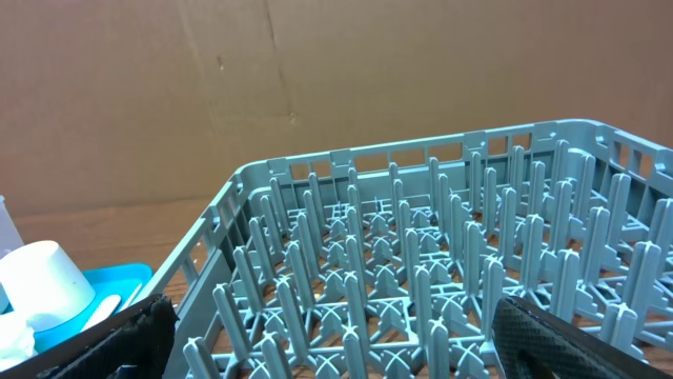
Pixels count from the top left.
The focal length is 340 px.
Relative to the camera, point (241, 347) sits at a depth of 29.1 centimetres.
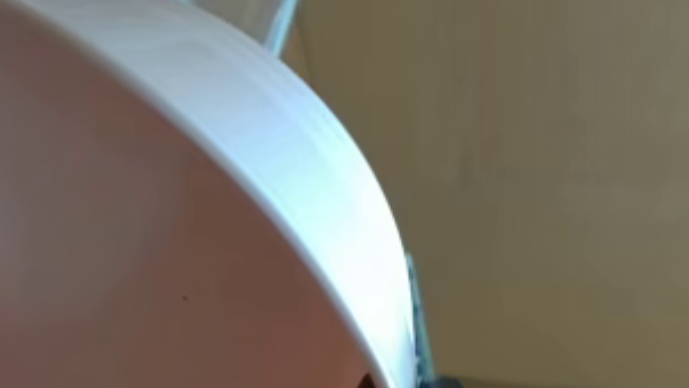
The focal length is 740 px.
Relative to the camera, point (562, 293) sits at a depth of 101.3 centimetres.
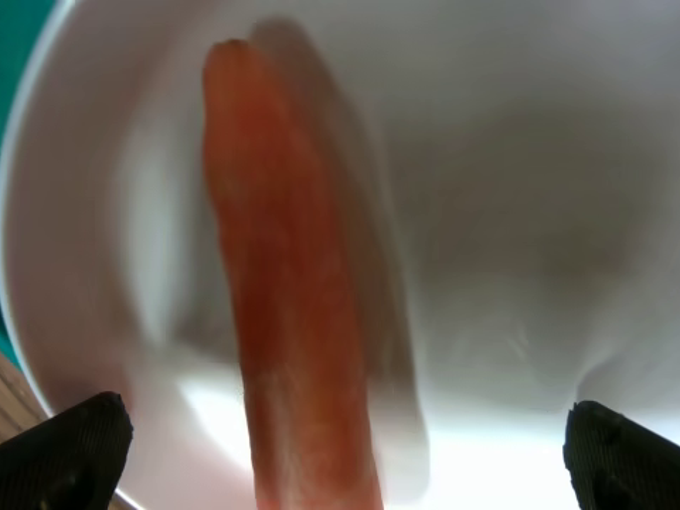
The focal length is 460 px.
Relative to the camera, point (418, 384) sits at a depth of 10.6 centimetres.
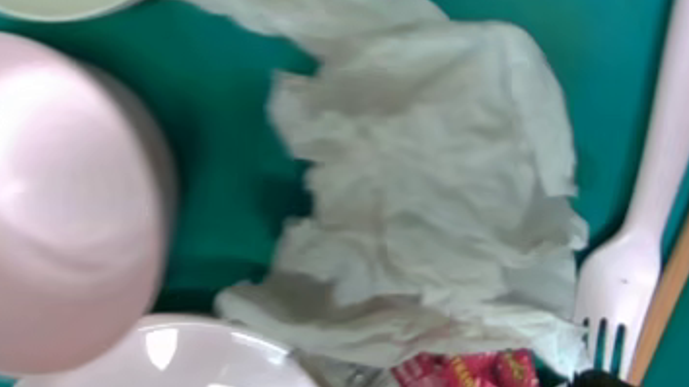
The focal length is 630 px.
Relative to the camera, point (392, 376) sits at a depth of 22.6 centimetres.
